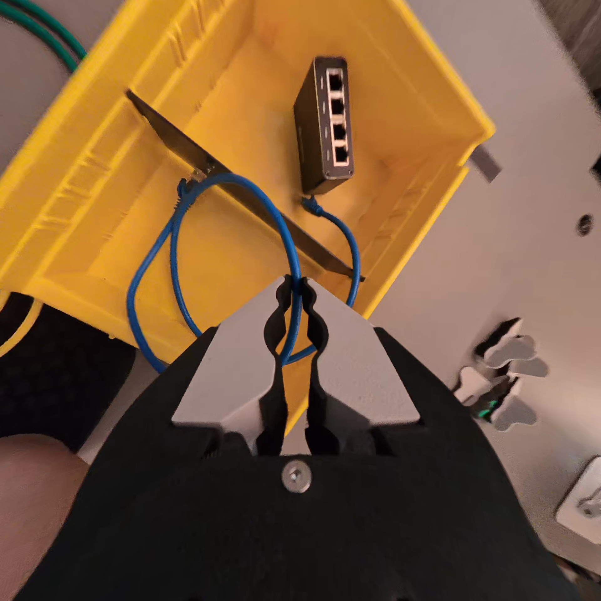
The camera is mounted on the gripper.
the black switch @ <325, 123> z distance from camera (cm): 19.3
line length the black switch @ <325, 123> to the yellow bin @ <423, 208> (cm): 10.1
est. distance point <402, 184> to the black divider @ <182, 143> (cm): 19.3
farther of point <402, 184> and the black divider @ <182, 143>: point <402, 184>
viewer distance to the yellow bin @ <423, 208> (cm): 20.2
